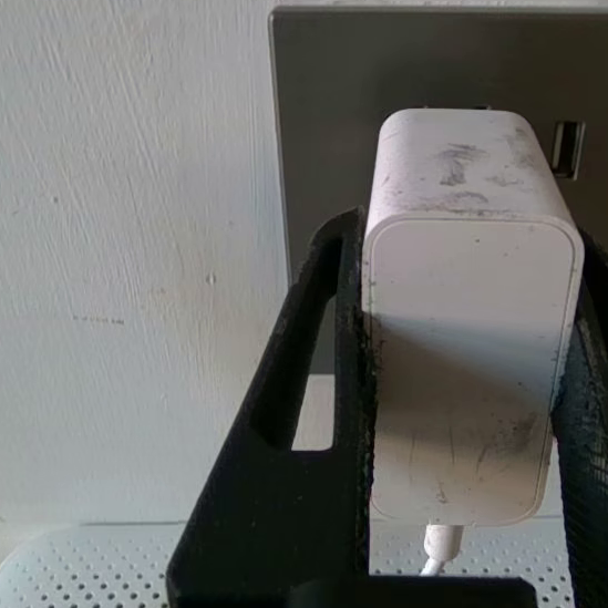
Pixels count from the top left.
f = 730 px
Operator: If this shot were displayed mirrored, like a selfie preview, is the dark grey wall socket on the right or left of the white adapter?
Robot: left
Operator: If the camera image is displayed rotated a half-turn, which side, left or right, would the white adapter be on relative to the dark grey wall socket?
Robot: right
Operator: Making a collage where they overlap and the real depth order is kept, which of the white adapter or the dark grey wall socket goes behind?
Robot: the dark grey wall socket
